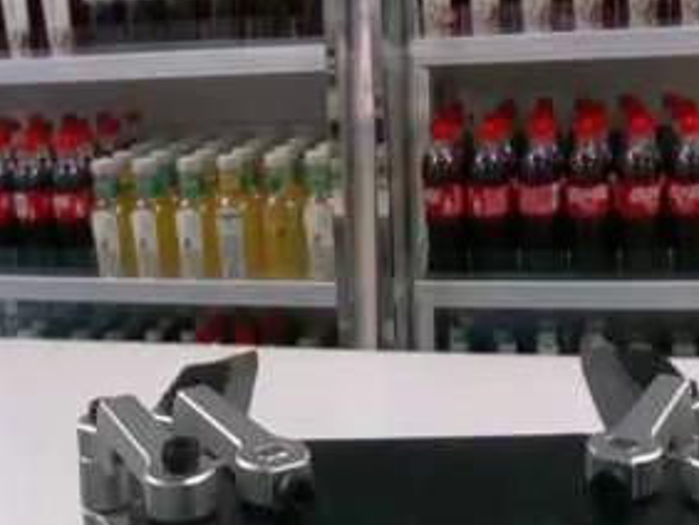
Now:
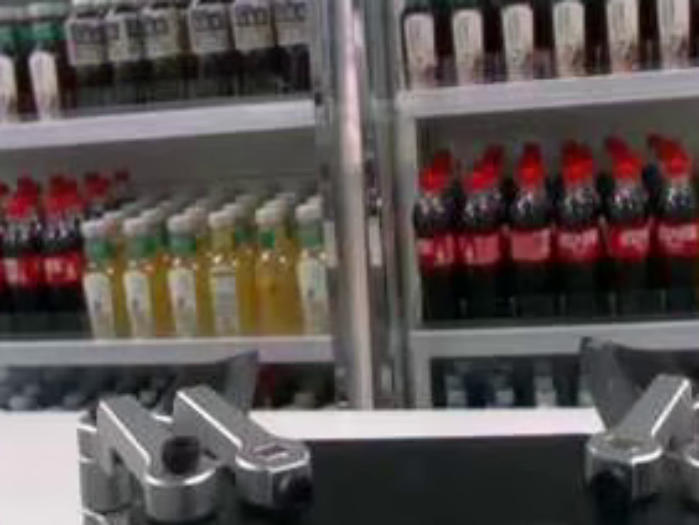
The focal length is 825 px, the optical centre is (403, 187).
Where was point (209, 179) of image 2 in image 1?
[220, 121]
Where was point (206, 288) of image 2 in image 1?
[213, 230]
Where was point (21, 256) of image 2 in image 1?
[30, 191]
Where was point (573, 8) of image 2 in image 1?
out of view
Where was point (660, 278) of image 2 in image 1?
[669, 237]
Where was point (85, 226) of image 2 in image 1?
[95, 164]
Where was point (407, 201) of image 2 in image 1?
[417, 151]
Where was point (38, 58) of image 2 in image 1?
out of view
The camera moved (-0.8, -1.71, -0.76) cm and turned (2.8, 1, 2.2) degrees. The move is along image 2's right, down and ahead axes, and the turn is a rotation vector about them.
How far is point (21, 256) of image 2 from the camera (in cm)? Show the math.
In image 1: (30, 191)
Lens distortion: small
Without the rotation = (30, 191) rotated by (-2.8, -1, -2.2) degrees = (13, 246)
Disparity in y = 246 - 256 = -10 px
Pixels from centre = 246 - 187 = 59 px
Depth = (focal length * move down - pixels from centre * move ahead) / disparity = (825 * (-1.71) - 59 * (-0.76)) / (-10) = (-1410.75 - (-44.84)) / (-10) = -1365.91 / (-10) = 136.6 cm
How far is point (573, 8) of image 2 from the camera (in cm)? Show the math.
In image 1: out of view, so can't triangulate
Depth by eye: about 118.5 cm
